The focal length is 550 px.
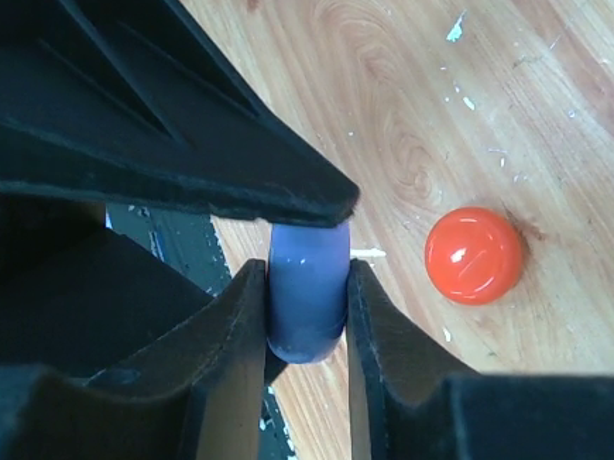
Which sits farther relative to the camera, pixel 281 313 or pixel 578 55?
pixel 578 55

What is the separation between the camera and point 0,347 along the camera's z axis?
14.6cm

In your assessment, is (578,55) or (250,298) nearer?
(250,298)

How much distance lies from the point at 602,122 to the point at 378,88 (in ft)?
0.423

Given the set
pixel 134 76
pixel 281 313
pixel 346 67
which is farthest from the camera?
pixel 346 67

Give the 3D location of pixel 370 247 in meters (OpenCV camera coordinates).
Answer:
(0.038, 0.010, 0.328)

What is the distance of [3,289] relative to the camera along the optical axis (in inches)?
6.28

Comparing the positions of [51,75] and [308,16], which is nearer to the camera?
[51,75]

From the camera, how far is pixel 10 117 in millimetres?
88

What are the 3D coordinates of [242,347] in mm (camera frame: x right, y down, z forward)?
(-11, 21, 98)

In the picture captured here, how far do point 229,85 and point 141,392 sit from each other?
0.075 m

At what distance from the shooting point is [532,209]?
0.266 meters

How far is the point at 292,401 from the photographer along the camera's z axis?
36.6 centimetres

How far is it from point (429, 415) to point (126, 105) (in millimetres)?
87

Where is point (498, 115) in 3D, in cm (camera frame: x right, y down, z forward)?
(10.0, -6.0, 27.8)

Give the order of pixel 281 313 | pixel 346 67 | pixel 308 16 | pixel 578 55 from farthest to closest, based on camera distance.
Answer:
pixel 308 16 > pixel 346 67 > pixel 578 55 > pixel 281 313

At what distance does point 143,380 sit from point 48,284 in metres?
0.105

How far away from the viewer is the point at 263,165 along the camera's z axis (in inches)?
4.27

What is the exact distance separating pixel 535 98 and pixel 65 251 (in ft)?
0.728

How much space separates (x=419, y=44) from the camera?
30.9 centimetres

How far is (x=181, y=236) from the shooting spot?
443 mm

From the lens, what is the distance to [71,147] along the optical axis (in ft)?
0.303

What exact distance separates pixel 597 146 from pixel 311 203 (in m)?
0.196
